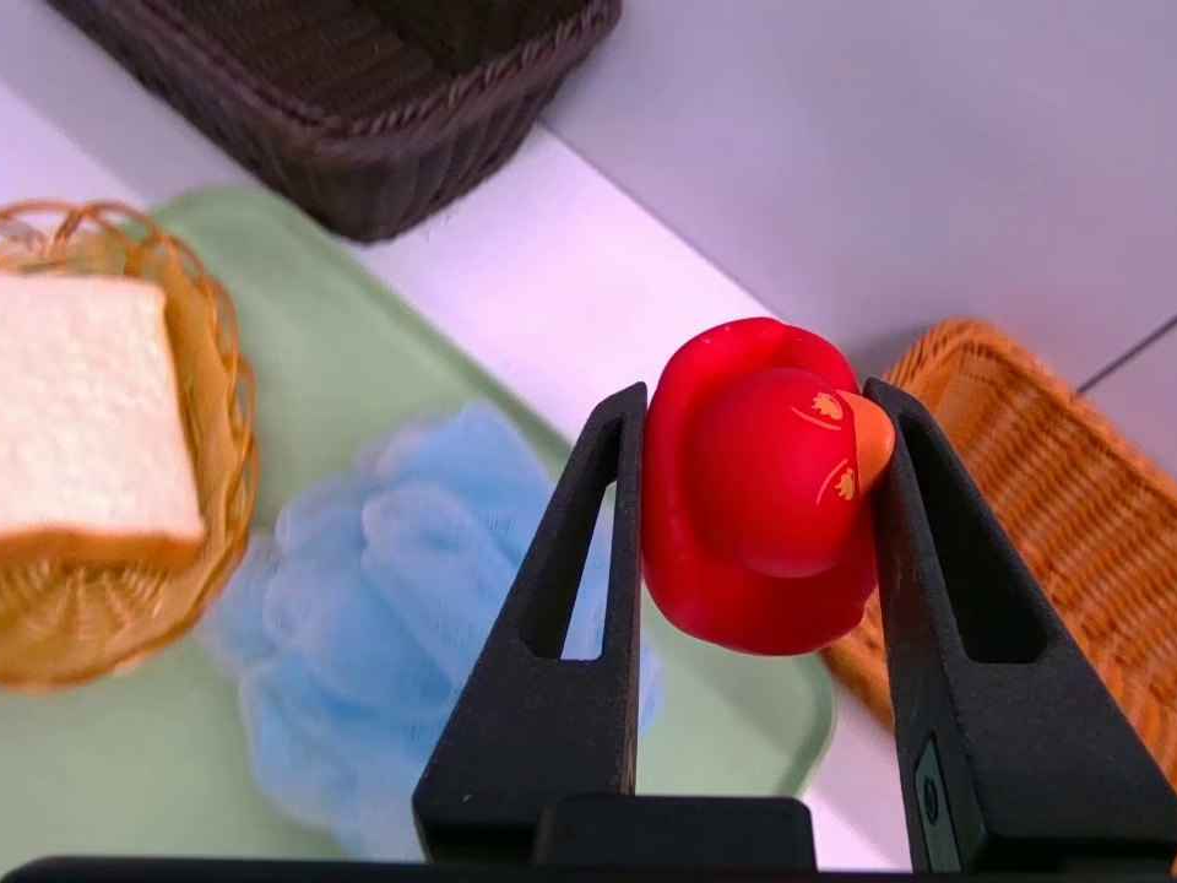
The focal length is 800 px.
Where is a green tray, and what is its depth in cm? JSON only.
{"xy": [99, 768], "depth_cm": 25.8}
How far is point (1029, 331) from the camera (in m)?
0.386
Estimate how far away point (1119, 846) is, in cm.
6.0
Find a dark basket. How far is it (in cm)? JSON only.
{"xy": [323, 81], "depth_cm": 42.5}
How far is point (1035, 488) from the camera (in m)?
0.408
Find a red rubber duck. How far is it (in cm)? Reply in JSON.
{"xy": [764, 445], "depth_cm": 10.0}
